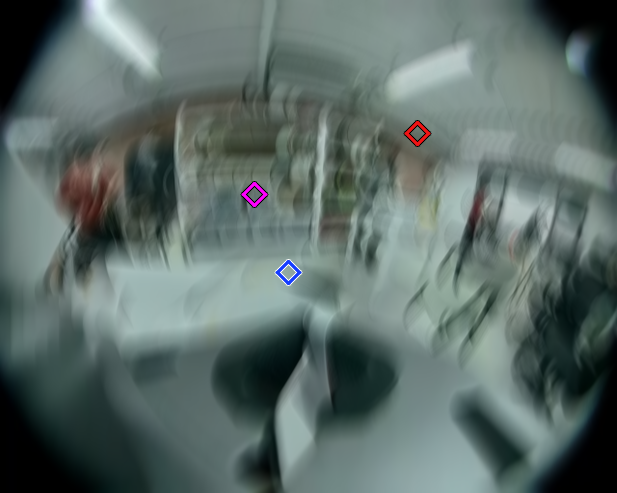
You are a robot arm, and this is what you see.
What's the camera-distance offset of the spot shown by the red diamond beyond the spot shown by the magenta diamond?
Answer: Roughly 0.56 metres farther from the camera.
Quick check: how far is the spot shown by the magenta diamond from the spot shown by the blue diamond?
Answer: Roughly 1.08 metres.
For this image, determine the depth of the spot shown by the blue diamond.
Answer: About 1.63 metres.
